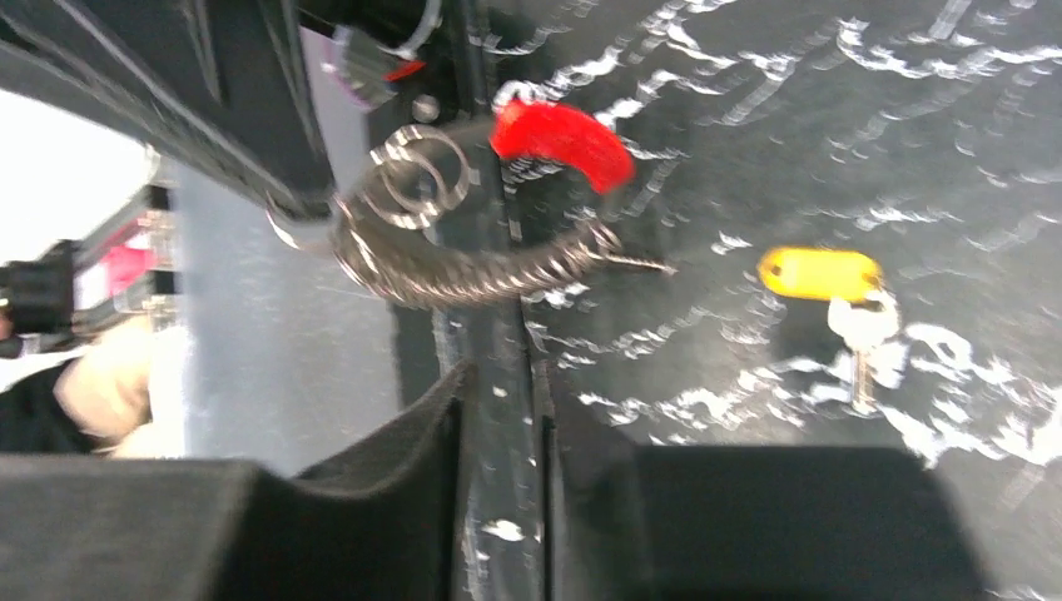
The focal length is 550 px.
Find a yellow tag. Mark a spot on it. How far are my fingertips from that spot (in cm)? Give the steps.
Where the fingertips would meet: pixel (503, 370), depth: about 14.9 cm
Yellow tag: pixel (820, 274), depth: about 24.4 cm
Ahead = object depth - fingertip depth = 24.4 - 14.9 = 9.5 cm
Right of the fingertips: about 13.9 cm
Down from the fingertips: about -3.2 cm
Straight-line distance = sqrt(ahead^2 + right^2 + down^2) = sqrt(9.5^2 + 13.9^2 + (-3.2)^2) = 17.1 cm
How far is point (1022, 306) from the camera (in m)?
0.210
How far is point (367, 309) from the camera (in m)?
0.440
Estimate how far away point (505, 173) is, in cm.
36.2
